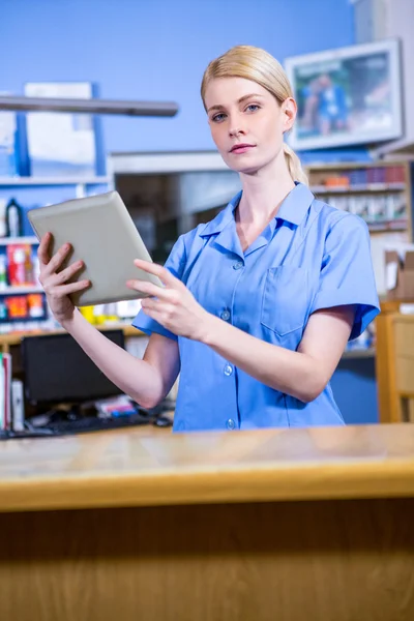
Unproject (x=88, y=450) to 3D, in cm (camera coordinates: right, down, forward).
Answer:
(-16, 19, 104)

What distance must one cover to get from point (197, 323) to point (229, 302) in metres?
0.28

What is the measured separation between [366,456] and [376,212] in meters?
5.59

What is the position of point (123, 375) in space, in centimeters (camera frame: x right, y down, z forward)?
(-15, 12, 142)

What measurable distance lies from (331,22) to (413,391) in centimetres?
411

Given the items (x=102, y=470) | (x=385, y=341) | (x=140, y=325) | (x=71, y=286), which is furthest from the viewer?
(x=385, y=341)

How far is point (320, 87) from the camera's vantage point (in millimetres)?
6266

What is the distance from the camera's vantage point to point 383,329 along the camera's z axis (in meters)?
4.07

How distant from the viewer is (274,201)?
1.41 m

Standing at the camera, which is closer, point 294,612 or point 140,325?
point 294,612

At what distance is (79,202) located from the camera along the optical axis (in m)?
1.18

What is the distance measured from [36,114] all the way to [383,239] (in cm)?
299

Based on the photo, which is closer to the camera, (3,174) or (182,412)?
(182,412)

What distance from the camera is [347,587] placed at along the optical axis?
0.98 metres

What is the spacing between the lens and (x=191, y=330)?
42.6 inches

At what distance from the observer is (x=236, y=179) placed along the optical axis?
668 cm

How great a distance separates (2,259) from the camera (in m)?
5.89

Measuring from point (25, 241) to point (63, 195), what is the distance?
58 cm

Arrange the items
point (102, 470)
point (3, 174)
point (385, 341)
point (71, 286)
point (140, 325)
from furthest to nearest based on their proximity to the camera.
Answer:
point (3, 174)
point (385, 341)
point (140, 325)
point (71, 286)
point (102, 470)

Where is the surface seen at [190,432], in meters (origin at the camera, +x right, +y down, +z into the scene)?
(-0.03, 0.20, 1.25)

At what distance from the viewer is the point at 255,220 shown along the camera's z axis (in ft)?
4.72

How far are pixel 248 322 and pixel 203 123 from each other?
5.43 meters

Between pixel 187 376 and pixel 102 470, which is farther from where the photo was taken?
pixel 187 376
